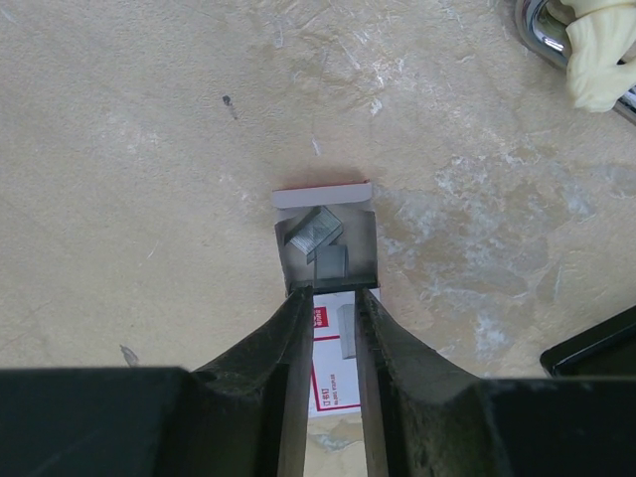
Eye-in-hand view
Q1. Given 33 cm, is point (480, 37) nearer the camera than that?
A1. Yes

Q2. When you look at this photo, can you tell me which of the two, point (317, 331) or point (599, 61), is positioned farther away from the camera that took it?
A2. Point (317, 331)

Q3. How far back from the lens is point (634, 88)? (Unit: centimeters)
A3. 13.9 cm

